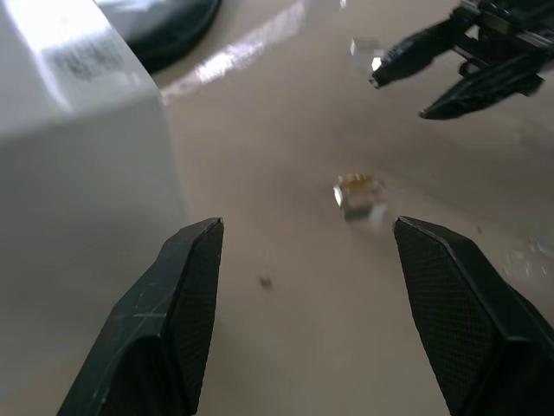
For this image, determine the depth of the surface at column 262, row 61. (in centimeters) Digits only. 38.4
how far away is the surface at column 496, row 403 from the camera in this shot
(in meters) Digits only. 0.061
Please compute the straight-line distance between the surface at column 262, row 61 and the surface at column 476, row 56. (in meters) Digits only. 0.220
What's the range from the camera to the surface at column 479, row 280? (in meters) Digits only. 0.066
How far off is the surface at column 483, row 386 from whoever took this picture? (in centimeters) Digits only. 6.1
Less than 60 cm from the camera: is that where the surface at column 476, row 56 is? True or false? true
